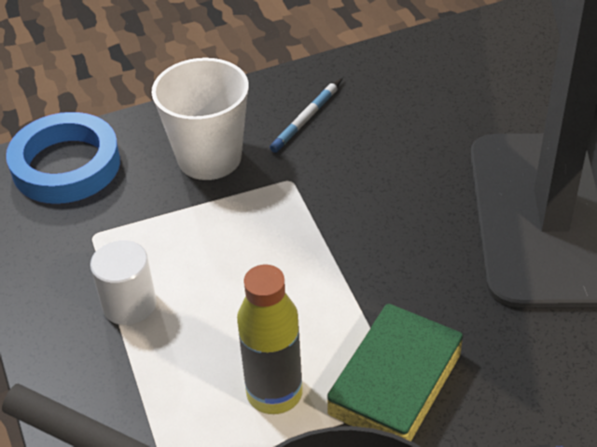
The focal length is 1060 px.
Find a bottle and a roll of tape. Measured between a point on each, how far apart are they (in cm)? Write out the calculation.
Bottle: pixel (270, 342), depth: about 78.0 cm
Roll of tape: pixel (70, 181), depth: about 101.3 cm
Gap across the image: about 23.6 cm
Depth gap = 101.3 - 78.0 = 23.3 cm
Total distance = sqrt(gap across the image^2 + depth gap^2) = sqrt(23.6^2 + 23.3^2) = 33.2 cm
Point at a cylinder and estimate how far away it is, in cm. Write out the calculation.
Pixel: (124, 282)
Opposite edges: (114, 241), (134, 323)
Size in pixels = sqrt((134 - 114)^2 + (323 - 241)^2) = 84 px
Physical size: about 7.4 cm
Distance from the camera = focal length * physical size / size in pixels = 1060 * 7.4 / 84 = 93.4 cm
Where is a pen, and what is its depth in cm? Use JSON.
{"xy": [304, 116], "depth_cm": 109.0}
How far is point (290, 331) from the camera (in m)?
0.784
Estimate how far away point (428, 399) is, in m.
0.830
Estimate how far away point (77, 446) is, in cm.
71.3
